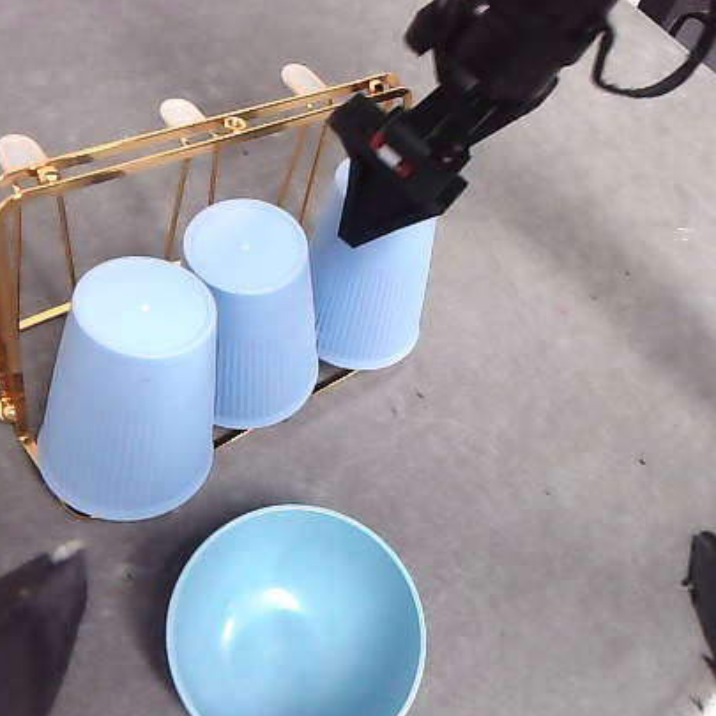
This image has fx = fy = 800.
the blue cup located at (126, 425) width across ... 0.070 meters
